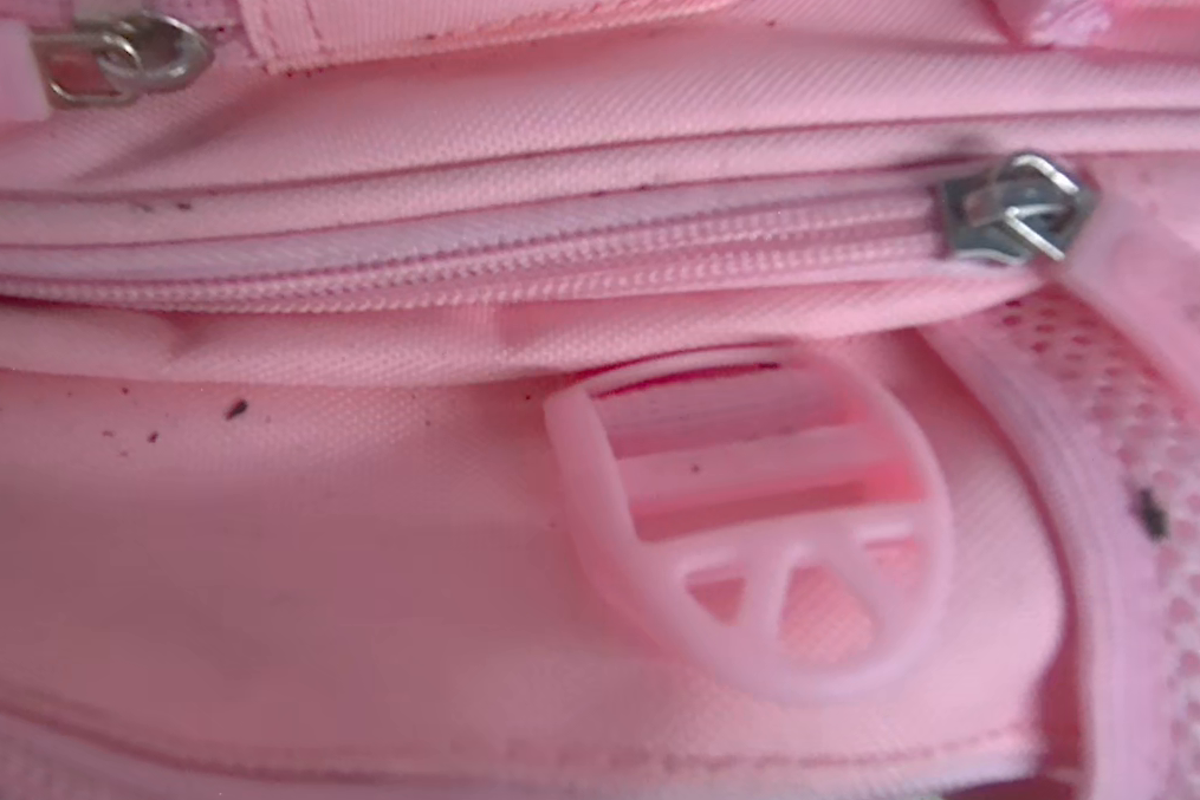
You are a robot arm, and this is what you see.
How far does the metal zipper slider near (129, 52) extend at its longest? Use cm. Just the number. 1.9
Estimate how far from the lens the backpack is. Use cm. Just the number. 9.6
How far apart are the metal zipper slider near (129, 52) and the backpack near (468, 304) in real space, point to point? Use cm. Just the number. 4.9
